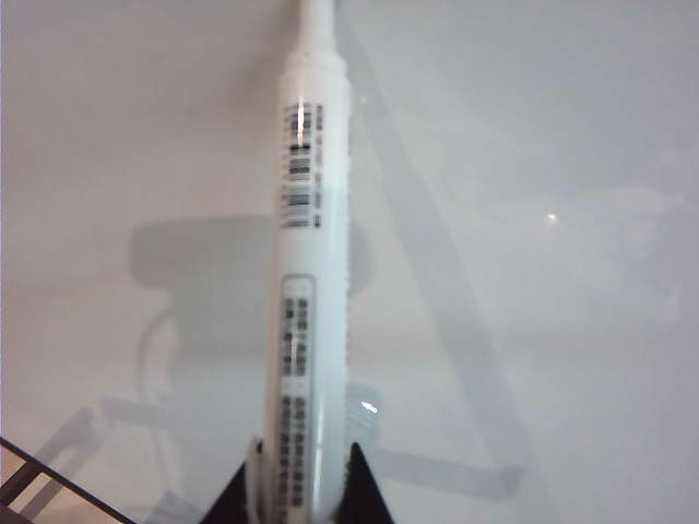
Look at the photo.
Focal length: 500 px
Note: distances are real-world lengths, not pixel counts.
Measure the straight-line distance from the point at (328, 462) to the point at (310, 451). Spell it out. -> Four millimetres.
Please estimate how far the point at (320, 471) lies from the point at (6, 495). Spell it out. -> One thousand one hundred fifty millimetres.
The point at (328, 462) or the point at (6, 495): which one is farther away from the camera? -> The point at (6, 495).
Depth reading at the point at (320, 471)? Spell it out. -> Eighty-three millimetres.
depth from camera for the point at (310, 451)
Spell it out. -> Eighty-four millimetres.
